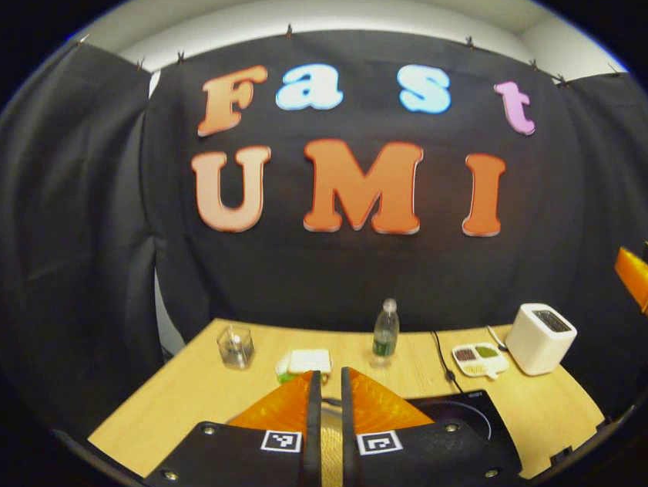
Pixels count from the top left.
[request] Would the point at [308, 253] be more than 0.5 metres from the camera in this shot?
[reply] yep
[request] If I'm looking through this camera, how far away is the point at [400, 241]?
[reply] around 0.697 metres
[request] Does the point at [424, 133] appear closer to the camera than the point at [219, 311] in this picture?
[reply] yep
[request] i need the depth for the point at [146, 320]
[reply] around 0.697 metres
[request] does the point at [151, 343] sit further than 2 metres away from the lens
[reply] nope
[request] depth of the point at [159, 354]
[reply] around 0.753 metres
